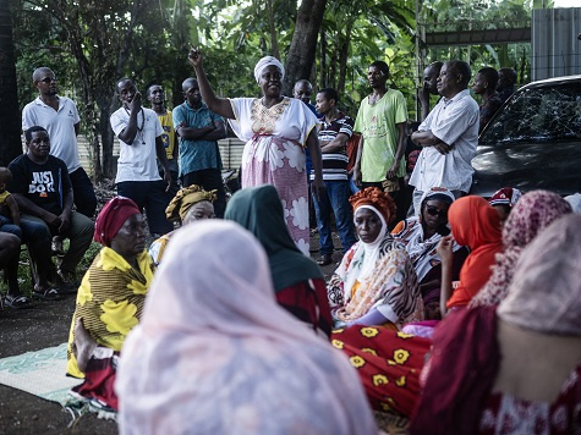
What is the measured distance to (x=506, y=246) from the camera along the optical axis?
317cm

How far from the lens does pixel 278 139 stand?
20.4ft

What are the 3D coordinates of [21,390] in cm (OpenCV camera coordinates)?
(-166, 107, 488)

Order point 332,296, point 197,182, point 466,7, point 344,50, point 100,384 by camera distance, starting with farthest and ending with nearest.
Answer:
point 466,7, point 344,50, point 197,182, point 332,296, point 100,384

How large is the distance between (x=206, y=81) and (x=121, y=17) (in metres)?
9.55

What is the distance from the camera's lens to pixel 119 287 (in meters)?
4.50

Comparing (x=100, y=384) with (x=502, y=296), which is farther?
(x=100, y=384)

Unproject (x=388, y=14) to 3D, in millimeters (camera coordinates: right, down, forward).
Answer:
(1811, -3777, 15026)

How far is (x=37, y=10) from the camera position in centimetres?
1489

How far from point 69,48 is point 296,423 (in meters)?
14.2

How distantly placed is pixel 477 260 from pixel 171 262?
2519mm

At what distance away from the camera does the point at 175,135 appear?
985cm

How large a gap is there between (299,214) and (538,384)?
407cm

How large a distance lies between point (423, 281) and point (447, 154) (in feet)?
4.79

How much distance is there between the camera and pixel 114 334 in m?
4.48

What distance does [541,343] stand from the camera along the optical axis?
2401mm

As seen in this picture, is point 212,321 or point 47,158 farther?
point 47,158

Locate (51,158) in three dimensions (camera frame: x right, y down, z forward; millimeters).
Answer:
(-2321, -578, 7734)

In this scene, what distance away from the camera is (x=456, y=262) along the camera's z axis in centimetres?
526

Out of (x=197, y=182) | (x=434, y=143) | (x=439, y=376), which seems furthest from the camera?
(x=197, y=182)

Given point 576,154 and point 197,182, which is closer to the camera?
point 576,154

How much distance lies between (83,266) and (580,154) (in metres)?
5.27

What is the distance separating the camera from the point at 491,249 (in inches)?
168
